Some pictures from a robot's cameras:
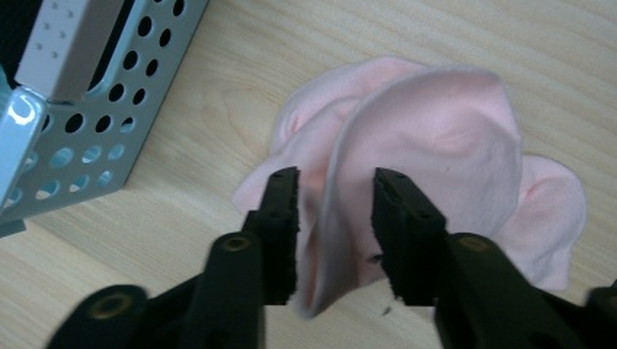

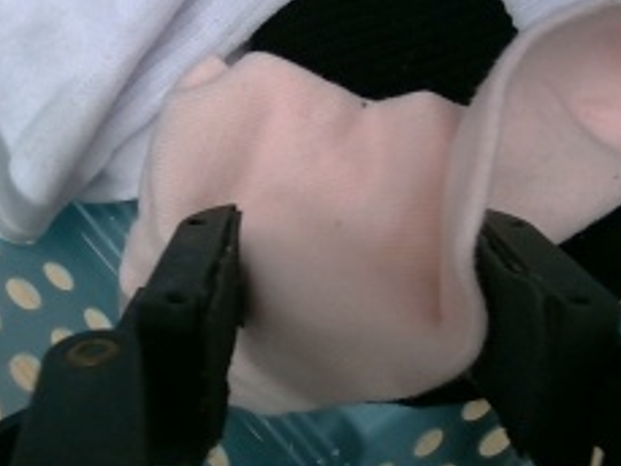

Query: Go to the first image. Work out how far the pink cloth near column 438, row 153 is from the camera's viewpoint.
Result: about 11.9 centimetres
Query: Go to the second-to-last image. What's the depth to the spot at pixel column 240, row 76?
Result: about 16.3 centimetres
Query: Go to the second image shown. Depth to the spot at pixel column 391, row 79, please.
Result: about 13.4 centimetres
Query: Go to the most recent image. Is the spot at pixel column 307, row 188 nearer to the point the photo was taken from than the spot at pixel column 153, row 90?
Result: yes
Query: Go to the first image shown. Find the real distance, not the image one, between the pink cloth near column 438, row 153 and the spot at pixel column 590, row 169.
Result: about 8.9 centimetres
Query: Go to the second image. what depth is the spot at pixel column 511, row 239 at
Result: about 8.9 centimetres
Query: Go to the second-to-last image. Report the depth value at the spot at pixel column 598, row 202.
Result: about 14.9 centimetres
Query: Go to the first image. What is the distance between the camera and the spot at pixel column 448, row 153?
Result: about 11.8 centimetres
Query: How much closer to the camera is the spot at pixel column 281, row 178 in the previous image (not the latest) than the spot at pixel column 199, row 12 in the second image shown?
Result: 3.3 centimetres
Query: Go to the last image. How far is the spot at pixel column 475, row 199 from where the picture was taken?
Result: about 9.0 centimetres
